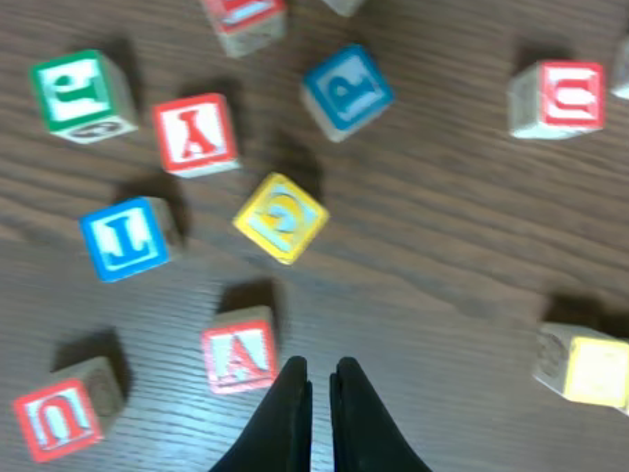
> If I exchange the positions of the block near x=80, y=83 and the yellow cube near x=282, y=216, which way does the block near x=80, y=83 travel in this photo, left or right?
right
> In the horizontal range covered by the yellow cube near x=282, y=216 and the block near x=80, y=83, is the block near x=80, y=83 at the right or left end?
left
